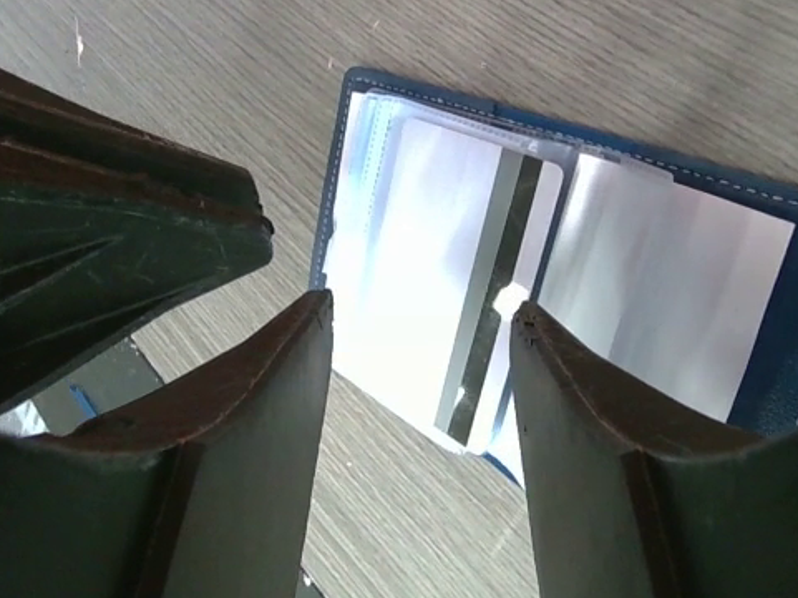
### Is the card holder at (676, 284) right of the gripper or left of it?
right

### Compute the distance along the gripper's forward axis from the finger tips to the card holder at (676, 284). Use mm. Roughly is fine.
10

